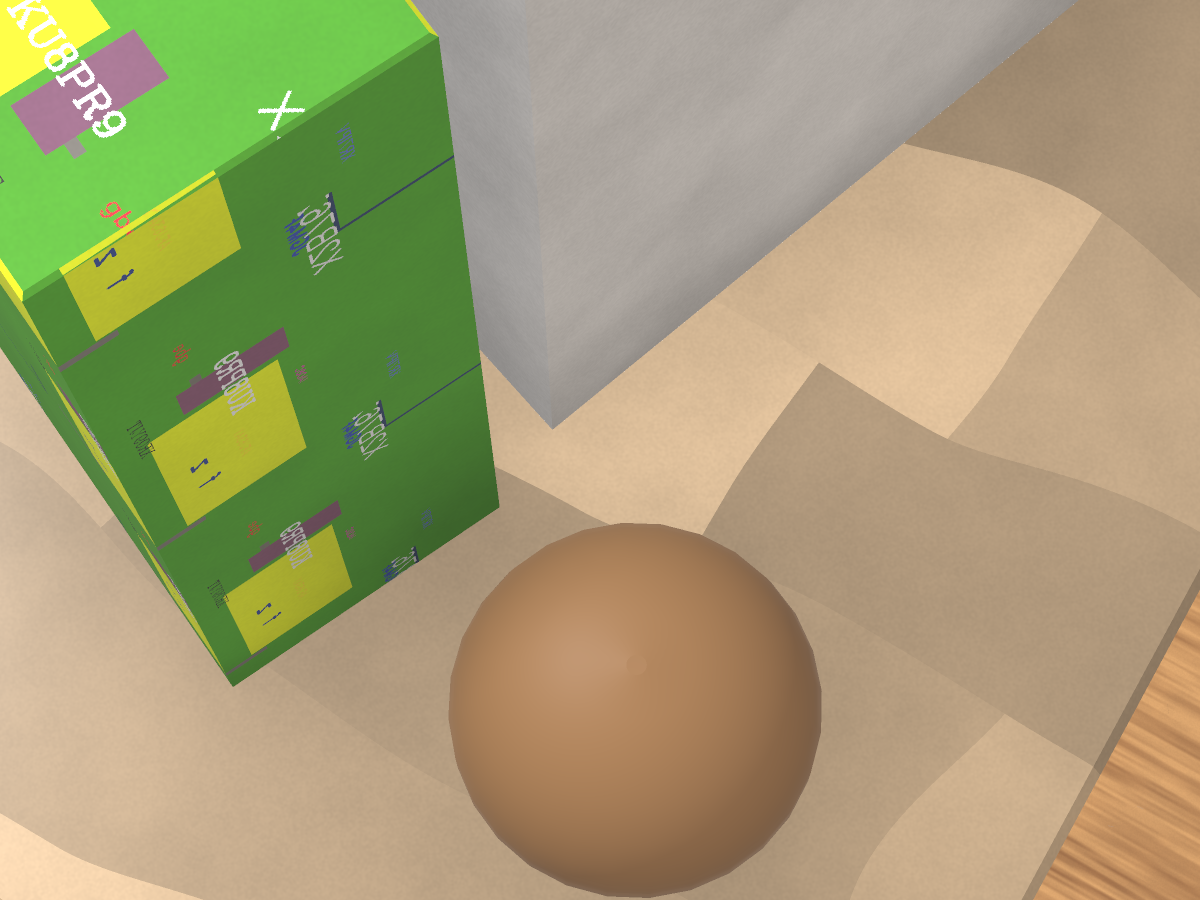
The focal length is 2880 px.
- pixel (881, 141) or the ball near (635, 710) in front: the ball near (635, 710)
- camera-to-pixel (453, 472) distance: 523 mm
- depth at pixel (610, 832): 488 mm
